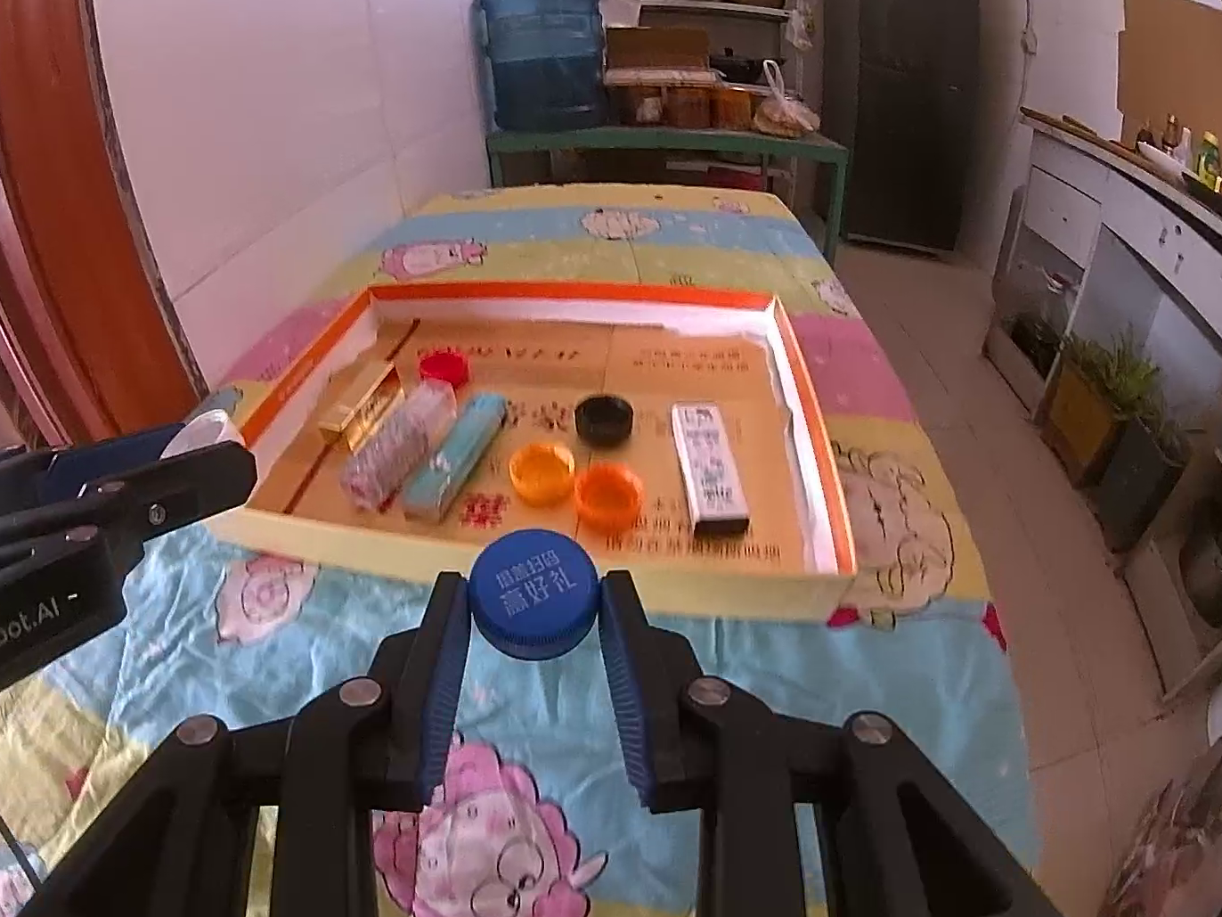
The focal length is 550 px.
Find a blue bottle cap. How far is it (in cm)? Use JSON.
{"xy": [534, 589], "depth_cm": 11.8}
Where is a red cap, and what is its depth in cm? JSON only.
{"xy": [435, 364], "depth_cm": 33.6}
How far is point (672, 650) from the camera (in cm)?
9.3
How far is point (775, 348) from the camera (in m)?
0.328
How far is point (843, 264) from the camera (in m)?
1.732
